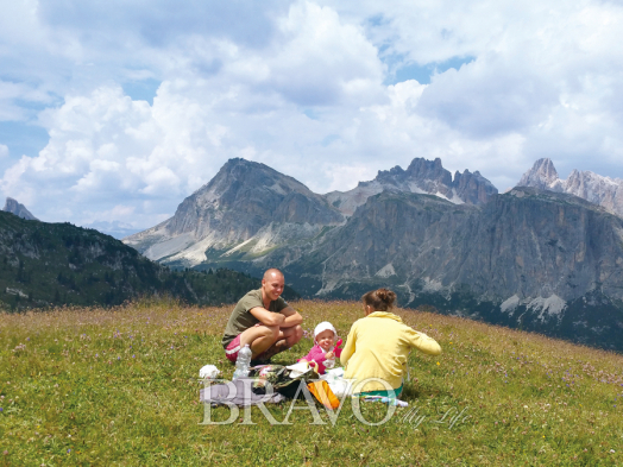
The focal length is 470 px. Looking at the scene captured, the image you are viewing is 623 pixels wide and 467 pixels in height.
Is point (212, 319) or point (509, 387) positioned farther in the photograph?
point (212, 319)

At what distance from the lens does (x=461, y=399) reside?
10.7 meters

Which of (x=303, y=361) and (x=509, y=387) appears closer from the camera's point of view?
(x=303, y=361)

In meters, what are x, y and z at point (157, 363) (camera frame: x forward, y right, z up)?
(11.74, -3.75, -3.19)

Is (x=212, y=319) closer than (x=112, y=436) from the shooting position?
No

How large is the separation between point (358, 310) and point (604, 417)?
409 inches

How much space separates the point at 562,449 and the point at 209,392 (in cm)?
699

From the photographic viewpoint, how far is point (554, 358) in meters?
15.9

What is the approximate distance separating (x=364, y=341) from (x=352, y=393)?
1102mm

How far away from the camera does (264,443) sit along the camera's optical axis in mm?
8186

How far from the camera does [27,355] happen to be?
10.7 metres

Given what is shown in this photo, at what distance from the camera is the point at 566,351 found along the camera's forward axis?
17966 mm

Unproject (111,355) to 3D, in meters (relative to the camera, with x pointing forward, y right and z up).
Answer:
(11.56, -4.78, -2.95)

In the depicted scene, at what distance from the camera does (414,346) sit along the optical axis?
32.2ft

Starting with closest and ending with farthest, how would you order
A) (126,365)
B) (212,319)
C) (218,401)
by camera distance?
(218,401)
(126,365)
(212,319)

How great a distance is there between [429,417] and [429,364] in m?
4.04

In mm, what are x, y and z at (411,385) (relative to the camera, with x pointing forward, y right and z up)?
(11307, 2444, -3703)

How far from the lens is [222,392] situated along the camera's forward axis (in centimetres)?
961

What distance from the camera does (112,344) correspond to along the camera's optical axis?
40.7ft

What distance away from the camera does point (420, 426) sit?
30.3ft

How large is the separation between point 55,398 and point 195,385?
2.70 meters

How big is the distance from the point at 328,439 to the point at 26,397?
5.59 m

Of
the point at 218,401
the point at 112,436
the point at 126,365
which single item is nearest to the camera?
the point at 112,436
